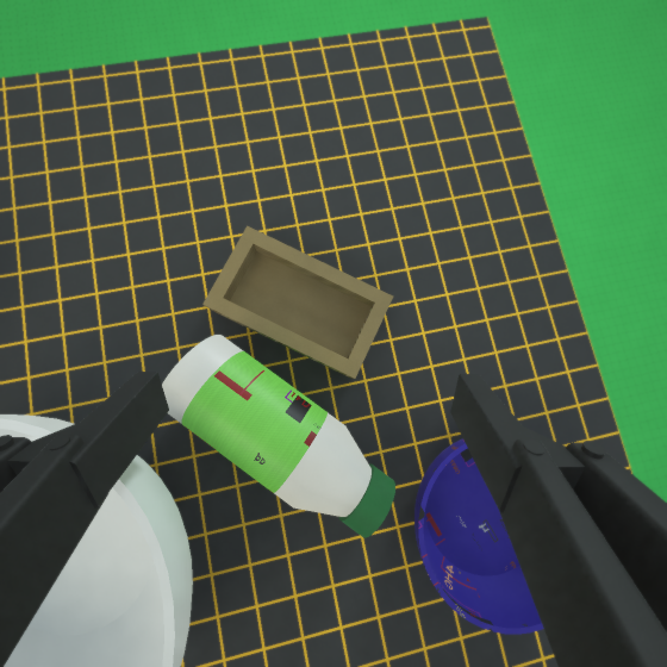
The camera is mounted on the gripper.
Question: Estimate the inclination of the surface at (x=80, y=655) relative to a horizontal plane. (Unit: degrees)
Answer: 40

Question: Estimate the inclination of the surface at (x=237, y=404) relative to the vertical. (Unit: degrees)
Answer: 79

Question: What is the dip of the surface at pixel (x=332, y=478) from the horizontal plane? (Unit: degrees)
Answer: 24

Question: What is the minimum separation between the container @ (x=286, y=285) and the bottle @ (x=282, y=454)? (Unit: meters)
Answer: 0.011

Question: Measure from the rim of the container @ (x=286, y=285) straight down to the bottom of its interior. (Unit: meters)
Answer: 0.011

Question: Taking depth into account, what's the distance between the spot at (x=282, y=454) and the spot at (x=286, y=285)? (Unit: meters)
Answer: 0.094

